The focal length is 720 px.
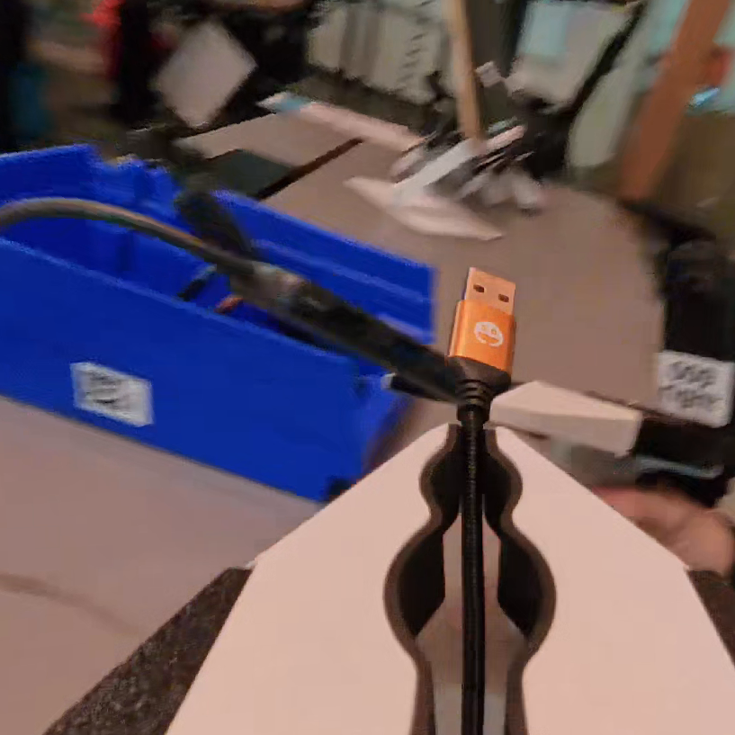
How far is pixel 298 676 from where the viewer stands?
77 mm

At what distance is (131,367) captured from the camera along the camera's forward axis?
440 mm

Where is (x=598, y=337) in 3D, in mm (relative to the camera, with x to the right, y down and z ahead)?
(284, -30, 874)

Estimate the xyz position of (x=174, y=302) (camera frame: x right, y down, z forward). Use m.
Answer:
(-0.096, -0.027, 0.409)

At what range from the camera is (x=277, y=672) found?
0.078 m

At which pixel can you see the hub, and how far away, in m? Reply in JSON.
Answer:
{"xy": [350, 323], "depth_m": 0.211}

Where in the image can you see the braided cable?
(470, 630)

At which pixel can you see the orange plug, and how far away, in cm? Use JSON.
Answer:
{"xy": [485, 330], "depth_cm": 16.1}

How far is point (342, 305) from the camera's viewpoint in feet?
0.682

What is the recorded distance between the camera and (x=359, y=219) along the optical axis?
1067 mm

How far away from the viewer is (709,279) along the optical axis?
12.74 inches

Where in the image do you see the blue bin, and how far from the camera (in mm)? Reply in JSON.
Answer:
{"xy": [135, 321], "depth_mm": 423}

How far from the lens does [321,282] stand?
0.600 metres

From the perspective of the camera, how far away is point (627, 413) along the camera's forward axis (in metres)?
0.249
